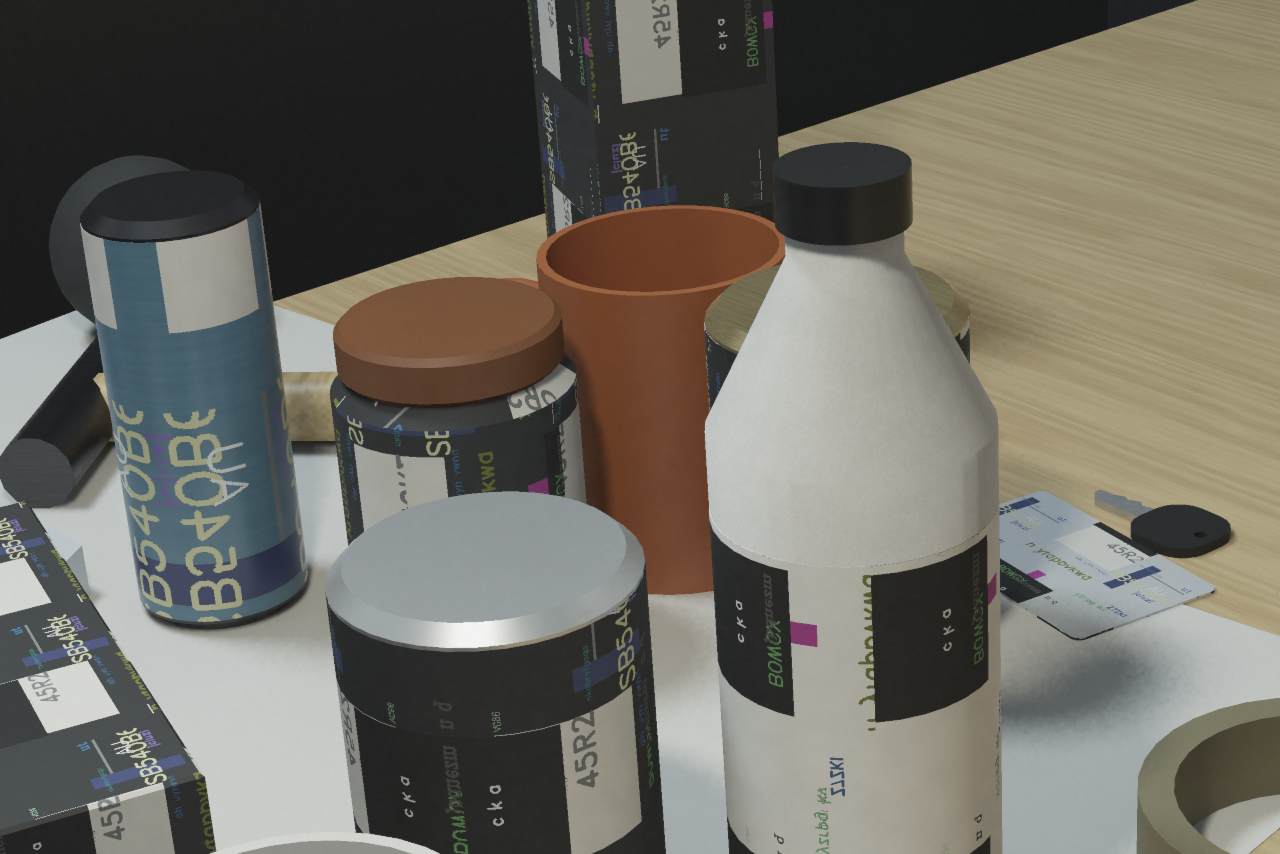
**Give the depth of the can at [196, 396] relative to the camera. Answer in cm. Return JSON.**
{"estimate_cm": 78.6}

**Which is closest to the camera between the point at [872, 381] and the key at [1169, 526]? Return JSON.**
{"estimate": "point at [872, 381]"}

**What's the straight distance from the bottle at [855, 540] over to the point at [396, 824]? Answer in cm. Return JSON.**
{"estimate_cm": 12.7}

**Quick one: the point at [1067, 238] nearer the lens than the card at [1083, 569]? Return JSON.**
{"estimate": false}

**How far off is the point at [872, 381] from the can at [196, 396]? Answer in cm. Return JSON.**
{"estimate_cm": 28.3}

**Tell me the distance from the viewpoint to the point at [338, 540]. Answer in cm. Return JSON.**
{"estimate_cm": 87.3}

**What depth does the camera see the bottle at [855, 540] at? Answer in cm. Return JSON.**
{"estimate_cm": 57.3}

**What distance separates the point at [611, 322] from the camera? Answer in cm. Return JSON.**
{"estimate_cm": 79.0}

